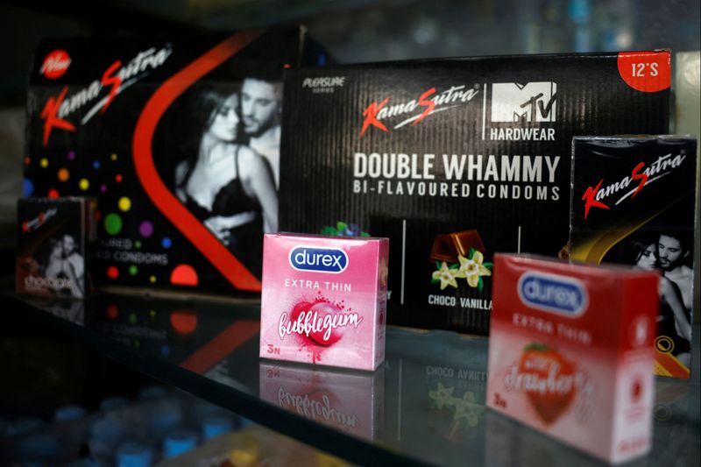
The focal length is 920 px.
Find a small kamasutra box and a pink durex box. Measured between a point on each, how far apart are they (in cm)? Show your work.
Small kamasutra box: pixel (641, 224), depth ~ 43.9 cm
Pink durex box: pixel (575, 351), depth ~ 37.8 cm
Offset across the image ~ 7.0 cm
Depth offset = 43.9 - 37.8 = 6.1 cm
Straight-line distance = sqrt(offset across the image**2 + depth offset**2) = sqrt(7.0**2 + 6.1**2) = 9.3 cm
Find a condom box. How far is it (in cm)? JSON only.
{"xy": [454, 162], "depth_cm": 51.2}
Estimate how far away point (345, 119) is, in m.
0.538
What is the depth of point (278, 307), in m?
0.465
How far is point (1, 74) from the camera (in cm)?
67.3
